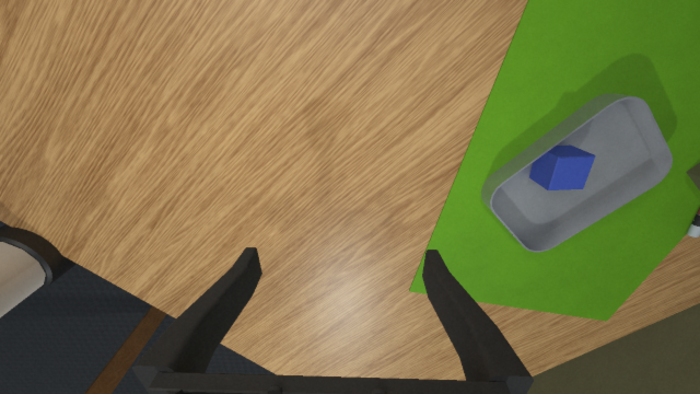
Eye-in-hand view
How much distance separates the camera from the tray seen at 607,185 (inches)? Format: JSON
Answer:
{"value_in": 12.6}
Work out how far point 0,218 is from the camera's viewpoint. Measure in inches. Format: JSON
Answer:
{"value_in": 13.5}
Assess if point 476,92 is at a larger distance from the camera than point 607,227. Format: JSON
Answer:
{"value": false}
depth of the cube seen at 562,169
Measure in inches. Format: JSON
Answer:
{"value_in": 10.8}
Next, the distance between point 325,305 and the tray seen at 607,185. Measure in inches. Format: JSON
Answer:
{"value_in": 15.3}
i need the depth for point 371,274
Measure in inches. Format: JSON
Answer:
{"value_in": 15.3}
